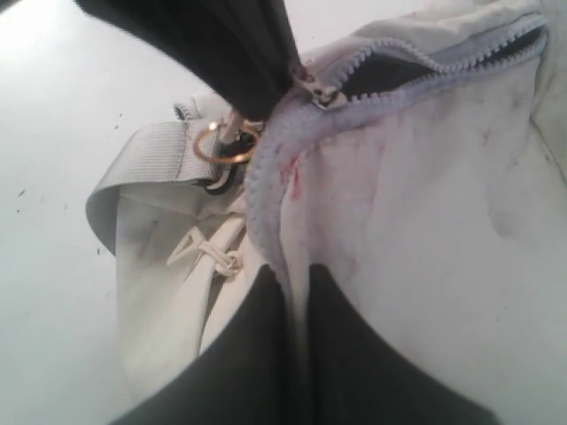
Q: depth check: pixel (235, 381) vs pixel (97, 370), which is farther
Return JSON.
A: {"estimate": "pixel (97, 370)"}
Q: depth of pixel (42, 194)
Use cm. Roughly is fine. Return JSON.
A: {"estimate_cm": 31}
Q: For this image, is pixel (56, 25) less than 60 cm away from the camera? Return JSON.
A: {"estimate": true}
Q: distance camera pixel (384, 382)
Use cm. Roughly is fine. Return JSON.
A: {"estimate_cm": 7}
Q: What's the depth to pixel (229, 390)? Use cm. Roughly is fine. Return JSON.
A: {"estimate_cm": 7}
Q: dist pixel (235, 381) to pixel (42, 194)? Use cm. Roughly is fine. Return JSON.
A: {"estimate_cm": 29}
